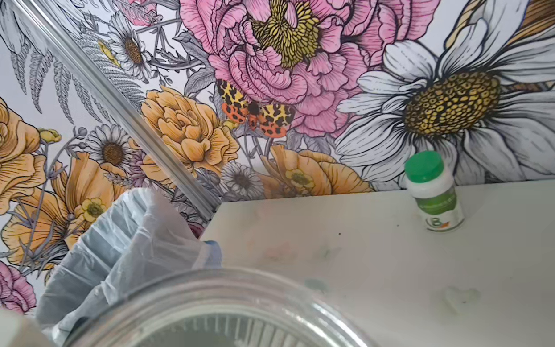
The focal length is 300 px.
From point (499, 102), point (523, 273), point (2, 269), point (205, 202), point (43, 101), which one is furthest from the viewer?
point (205, 202)

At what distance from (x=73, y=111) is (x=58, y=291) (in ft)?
1.349

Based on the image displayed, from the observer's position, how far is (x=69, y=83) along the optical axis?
0.641 meters

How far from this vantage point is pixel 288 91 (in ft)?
1.687

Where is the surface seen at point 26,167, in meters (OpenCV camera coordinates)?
(-0.535, -0.016, 0.552)

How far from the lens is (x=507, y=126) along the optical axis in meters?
0.430

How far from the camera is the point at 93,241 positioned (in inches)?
18.25

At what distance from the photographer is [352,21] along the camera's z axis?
16.15 inches

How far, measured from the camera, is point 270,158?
0.641 meters

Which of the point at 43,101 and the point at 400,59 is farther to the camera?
the point at 43,101

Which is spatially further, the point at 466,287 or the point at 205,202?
the point at 205,202

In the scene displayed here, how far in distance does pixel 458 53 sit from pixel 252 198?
0.506m

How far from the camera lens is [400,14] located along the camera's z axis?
15.29 inches

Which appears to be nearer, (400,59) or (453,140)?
(400,59)

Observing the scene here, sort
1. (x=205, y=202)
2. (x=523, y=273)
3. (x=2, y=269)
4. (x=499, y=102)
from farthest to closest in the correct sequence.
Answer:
(x=205, y=202) → (x=2, y=269) → (x=499, y=102) → (x=523, y=273)

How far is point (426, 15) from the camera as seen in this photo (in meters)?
0.379

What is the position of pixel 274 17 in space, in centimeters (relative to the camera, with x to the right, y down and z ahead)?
(-1.1, -19.4, 44.1)

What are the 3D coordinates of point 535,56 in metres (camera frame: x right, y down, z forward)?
(0.248, -0.104, 0.372)

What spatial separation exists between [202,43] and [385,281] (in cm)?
44.9

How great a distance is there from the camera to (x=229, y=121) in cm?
61.5

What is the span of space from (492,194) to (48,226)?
79.1 cm

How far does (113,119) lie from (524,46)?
0.733 meters

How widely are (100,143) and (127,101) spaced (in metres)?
0.119
